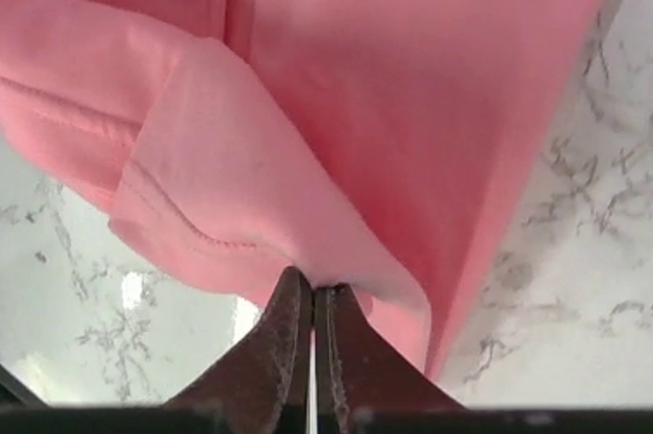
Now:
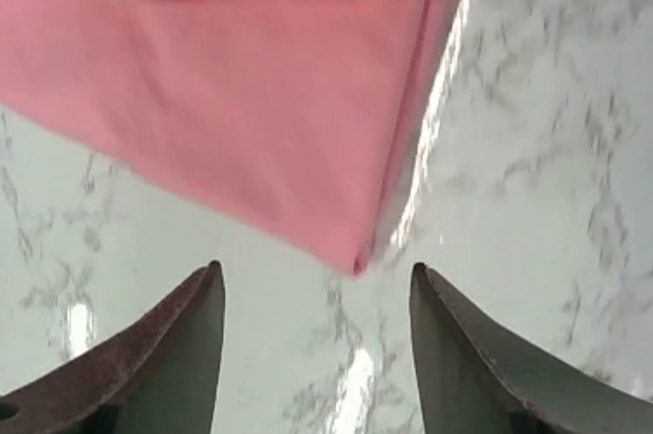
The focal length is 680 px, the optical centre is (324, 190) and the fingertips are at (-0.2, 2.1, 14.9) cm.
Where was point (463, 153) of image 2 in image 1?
[563, 281]
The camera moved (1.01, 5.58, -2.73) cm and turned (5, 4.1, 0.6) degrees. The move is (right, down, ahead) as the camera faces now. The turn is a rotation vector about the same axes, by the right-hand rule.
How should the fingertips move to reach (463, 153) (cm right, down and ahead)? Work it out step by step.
Same point in image 1: (563, 281)
Lens distortion: small
With the camera's turn undone = (563, 281) rotated by (-5, -4.1, -0.6) degrees = (514, 337)
Shift in y = 337 - 153 = 184 px
Pixels from centre = 337 - 190 = 147 px
Depth = (focal length * move down - pixels from centre * move ahead) / shift = (680 * 5.58 - 147 * (-2.73)) / 184 = (3794.4 - (-401.31)) / 184 = 4195.71 / 184 = 22.8 cm
Right of the camera = (x - centre x) * depth / focal length = (463 - 324) * 22.8 / 680 = 4.7 cm
Down from the camera = (y - centre y) * depth / focal length = (153 - 190) * 22.8 / 680 = -1.2 cm
Offset = (right, down, depth) - fingertips = (4.7, -1.2, 22.8) - (-0.2, 2.1, 14.9) = (4.9, -3.3, 7.9) cm
If I closed now, would that point be between the fingertips? no
